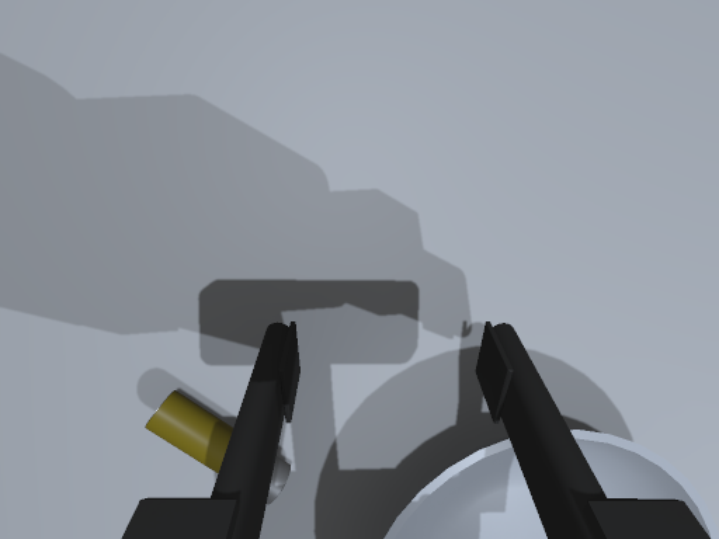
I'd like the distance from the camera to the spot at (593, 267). 146 mm, roughly.
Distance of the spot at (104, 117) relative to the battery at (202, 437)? Roughly 111 mm.
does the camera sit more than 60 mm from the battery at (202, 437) Yes.
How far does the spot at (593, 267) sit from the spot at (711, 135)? Roughly 66 mm.
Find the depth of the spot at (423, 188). It's about 138 mm away.
